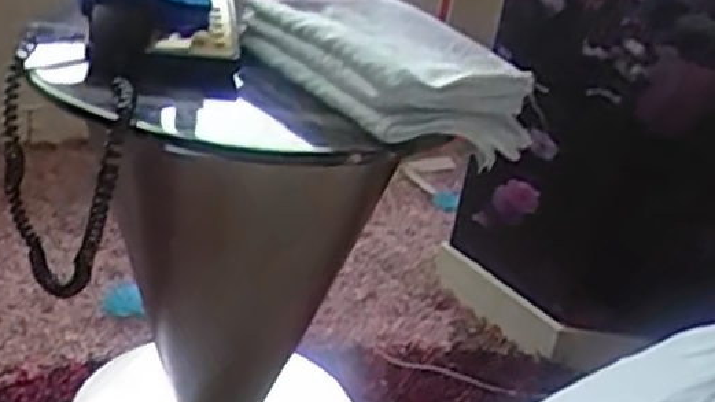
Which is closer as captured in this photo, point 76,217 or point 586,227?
point 586,227

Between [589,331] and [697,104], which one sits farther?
[589,331]

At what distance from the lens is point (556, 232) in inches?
45.29

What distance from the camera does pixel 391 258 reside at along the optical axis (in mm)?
1427

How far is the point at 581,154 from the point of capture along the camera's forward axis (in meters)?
1.004

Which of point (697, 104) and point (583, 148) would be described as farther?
point (583, 148)

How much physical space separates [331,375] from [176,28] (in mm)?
599

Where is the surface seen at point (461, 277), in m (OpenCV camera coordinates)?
(0.156, 0.115, 1.342)

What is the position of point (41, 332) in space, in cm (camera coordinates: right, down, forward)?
(-43.6, 18.2, 122.4)

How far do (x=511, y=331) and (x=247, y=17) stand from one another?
0.685 meters

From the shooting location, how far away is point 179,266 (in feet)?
3.023

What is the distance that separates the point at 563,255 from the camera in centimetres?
116.9

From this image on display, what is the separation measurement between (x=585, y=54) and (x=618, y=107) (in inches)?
2.69

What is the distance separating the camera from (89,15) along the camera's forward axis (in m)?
0.763

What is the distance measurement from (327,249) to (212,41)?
28.2cm

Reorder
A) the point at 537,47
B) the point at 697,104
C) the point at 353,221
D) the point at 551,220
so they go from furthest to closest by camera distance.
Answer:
the point at 551,220 → the point at 537,47 → the point at 353,221 → the point at 697,104

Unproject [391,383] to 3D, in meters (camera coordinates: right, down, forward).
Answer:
(0.047, 0.251, 1.226)

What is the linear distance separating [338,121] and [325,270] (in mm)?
307

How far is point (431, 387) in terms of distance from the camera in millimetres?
1240

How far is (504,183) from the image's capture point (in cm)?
118.6

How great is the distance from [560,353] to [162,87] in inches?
29.20

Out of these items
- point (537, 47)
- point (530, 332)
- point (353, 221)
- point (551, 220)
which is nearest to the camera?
point (353, 221)

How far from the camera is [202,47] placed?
0.773 metres
